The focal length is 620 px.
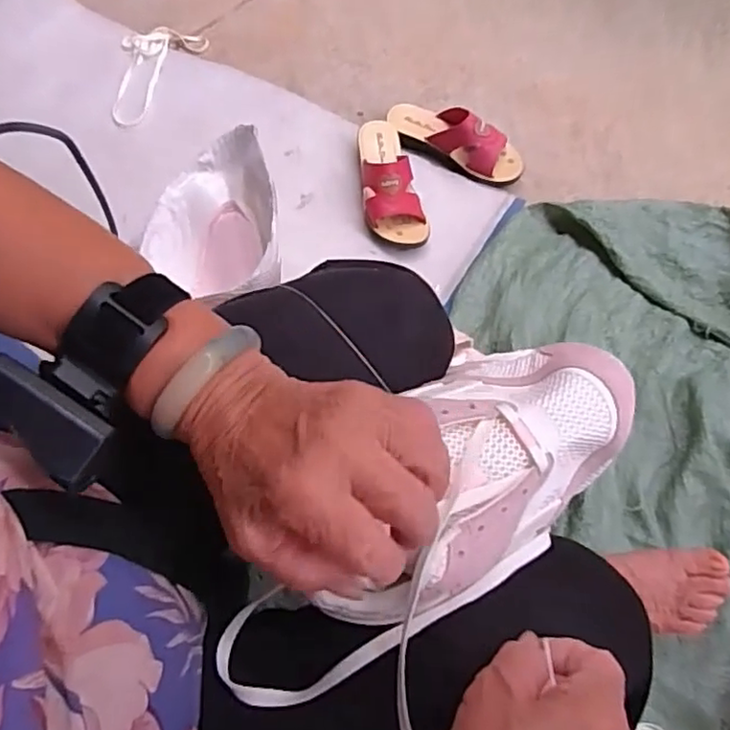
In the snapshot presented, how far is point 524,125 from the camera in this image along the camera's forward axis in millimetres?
1042

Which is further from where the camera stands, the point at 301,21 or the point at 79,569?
the point at 301,21

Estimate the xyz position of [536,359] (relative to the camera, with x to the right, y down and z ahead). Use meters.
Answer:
(0.109, -0.004, 0.406)

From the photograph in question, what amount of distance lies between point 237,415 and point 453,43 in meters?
1.079

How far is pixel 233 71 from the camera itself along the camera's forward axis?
1052 mm

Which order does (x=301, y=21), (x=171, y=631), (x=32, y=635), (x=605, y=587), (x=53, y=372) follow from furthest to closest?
(x=301, y=21), (x=605, y=587), (x=171, y=631), (x=53, y=372), (x=32, y=635)

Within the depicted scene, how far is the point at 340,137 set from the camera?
1002mm

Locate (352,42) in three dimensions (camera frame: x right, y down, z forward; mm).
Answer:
(-24, -593, 1110)

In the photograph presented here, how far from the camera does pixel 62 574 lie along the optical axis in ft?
0.945

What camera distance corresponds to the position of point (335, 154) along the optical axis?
99.1 cm

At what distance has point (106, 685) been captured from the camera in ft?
0.910

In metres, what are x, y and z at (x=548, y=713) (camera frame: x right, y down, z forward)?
(0.072, 0.137, 0.262)

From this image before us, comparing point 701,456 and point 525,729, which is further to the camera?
point 701,456

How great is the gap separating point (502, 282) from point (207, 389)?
2.212 ft

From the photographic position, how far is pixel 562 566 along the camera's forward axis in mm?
373

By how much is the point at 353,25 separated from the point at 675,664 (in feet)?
3.649

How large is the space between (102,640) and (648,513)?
671mm

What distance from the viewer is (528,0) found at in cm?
112.1

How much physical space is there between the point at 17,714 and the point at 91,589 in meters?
0.076

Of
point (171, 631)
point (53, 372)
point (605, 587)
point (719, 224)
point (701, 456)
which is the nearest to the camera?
point (53, 372)

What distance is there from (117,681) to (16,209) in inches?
8.71

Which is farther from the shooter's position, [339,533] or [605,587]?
[605,587]

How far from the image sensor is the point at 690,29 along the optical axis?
109.7 cm
